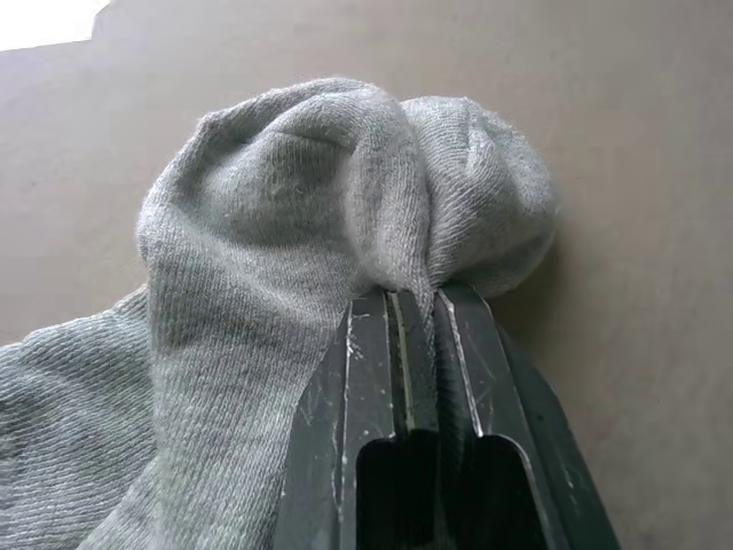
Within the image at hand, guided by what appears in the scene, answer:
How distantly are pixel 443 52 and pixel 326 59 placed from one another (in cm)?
4.5

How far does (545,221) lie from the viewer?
9.8 cm

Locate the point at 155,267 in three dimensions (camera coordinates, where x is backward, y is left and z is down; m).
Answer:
(-0.096, 0.045, -0.001)

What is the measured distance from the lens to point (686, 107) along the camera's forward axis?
0.150 m

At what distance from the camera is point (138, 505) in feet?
0.271

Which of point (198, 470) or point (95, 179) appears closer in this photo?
point (198, 470)

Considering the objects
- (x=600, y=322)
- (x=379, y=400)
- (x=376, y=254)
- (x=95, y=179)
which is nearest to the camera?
(x=379, y=400)

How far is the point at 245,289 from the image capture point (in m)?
0.098

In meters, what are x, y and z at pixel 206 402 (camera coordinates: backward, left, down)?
(-0.086, 0.031, 0.025)

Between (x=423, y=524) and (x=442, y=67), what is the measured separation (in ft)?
0.508

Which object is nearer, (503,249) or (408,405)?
(408,405)

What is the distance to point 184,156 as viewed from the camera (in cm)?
11.2

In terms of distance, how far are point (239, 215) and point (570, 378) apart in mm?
88

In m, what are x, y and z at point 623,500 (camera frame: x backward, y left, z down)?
(-0.095, -0.055, 0.048)

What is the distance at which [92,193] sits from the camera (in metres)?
0.152

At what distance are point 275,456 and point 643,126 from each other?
0.493ft

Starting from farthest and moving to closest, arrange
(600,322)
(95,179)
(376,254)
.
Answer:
(95,179), (600,322), (376,254)

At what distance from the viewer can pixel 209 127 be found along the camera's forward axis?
0.113 meters

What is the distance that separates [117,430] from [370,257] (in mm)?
64

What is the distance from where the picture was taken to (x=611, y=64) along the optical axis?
161 mm

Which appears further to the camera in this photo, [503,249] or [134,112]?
[134,112]

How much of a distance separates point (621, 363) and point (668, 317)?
1.9 centimetres

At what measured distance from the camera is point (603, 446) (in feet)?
0.330
